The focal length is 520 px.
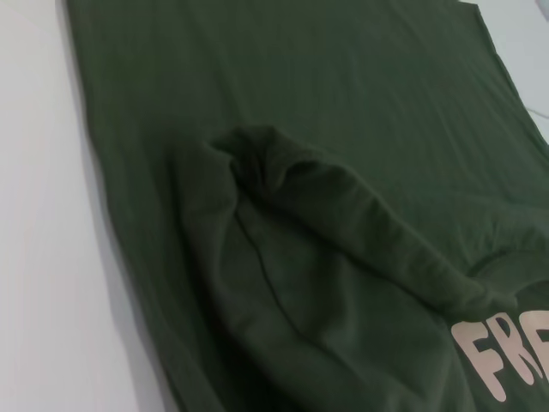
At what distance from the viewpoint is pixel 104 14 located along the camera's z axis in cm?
25.6

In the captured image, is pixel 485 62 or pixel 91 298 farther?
pixel 485 62

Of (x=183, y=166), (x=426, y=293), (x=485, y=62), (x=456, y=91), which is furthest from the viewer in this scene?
(x=485, y=62)

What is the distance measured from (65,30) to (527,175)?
42.3 centimetres

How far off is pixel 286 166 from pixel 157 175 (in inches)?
2.23

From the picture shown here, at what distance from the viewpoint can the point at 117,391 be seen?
0.178 meters

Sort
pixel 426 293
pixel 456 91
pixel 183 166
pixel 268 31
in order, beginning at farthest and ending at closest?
pixel 456 91 > pixel 268 31 > pixel 426 293 > pixel 183 166

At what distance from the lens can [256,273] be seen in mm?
222

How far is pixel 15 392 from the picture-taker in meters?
0.159

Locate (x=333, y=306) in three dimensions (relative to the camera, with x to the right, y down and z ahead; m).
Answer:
(0.030, 0.045, 0.241)

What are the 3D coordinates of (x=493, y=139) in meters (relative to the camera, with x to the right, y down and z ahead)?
(0.207, -0.064, 0.485)

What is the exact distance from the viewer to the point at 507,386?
31.3cm

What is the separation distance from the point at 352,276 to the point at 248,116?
4.02 inches

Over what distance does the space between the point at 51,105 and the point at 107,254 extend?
6.8 centimetres

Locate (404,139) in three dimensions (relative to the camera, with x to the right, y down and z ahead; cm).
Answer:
(9.9, -5.1, 38.1)

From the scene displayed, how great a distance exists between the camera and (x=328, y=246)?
25.7 cm

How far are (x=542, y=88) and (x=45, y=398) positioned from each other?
0.696 m

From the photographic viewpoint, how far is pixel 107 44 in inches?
9.76

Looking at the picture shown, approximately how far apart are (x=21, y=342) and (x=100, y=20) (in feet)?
0.520

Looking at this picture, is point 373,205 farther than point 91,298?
Yes

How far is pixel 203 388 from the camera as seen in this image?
0.194 m

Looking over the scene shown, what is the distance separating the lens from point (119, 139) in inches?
8.90

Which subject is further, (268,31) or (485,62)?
(485,62)
